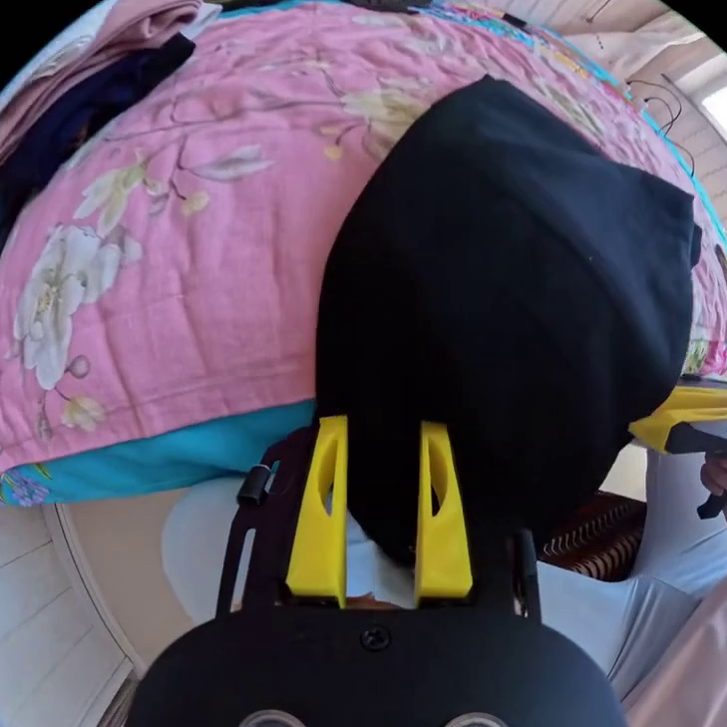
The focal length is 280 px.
**Give me the difference in range between the spot at pixel 259,306 and the spot at pixel 395,663, the first being farther.**
It's 12.8 cm deeper.

**Work out whether the spot at pixel 231,460 or the spot at pixel 146,320 is the more distant one.**
That's the spot at pixel 231,460.

**Distance of the spot at pixel 448,569 from camera < 10 cm?**
Yes

**Please tell me the depth of the spot at pixel 202,492 as seen from the camera.**
18.3 cm.

**Compute the depth of the spot at pixel 188,290 in camera coordinates.**
About 15.2 cm.

**If I drew a straight line from the spot at pixel 395,663 to the spot at pixel 259,306, how long would it be?**
Close to 16.8 cm.

